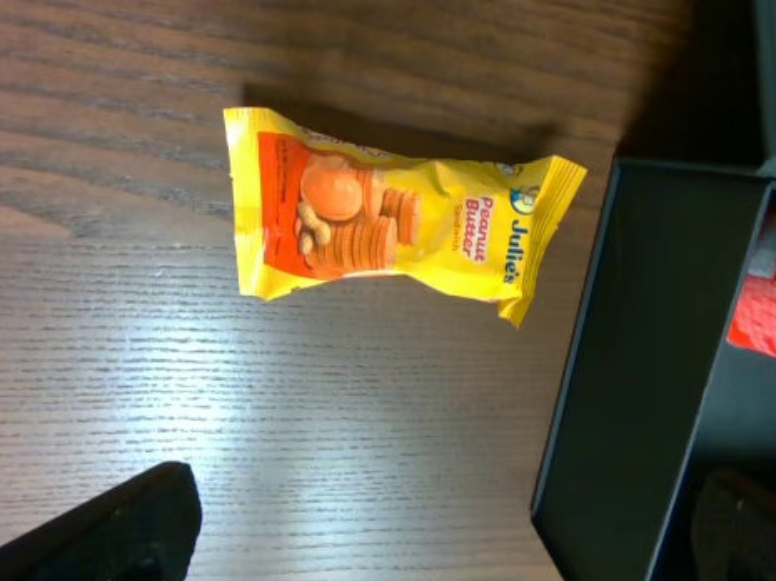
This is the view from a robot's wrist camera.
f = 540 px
three-part fingertip move to the yellow packet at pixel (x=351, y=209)	left 29 millimeters, up 21 millimeters and forward 103 millimeters
